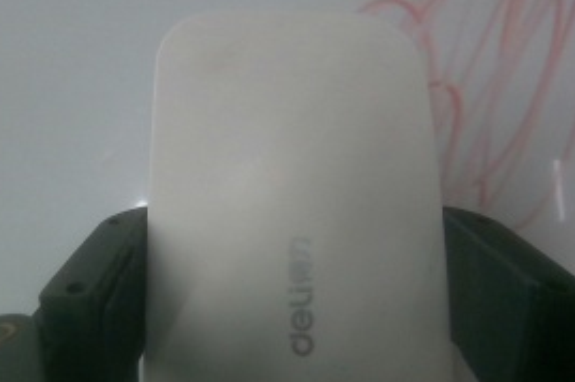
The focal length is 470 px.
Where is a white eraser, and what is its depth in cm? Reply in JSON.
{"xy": [298, 344], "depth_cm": 8.8}
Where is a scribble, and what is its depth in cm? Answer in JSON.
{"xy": [503, 13], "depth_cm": 13.6}
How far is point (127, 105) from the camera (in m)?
0.129
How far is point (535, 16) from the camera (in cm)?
13.6
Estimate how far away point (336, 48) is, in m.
0.102
